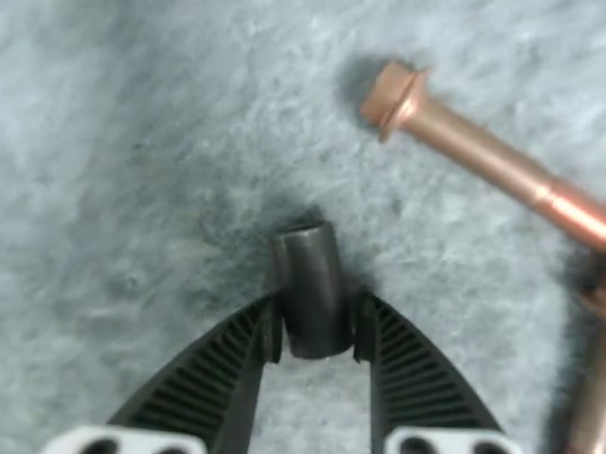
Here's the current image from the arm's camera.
width across the dark cylindrical metal sleeve seen at (312,297) - 17mm
length estimate for the dark cylindrical metal sleeve seen at (312,297) - 34mm
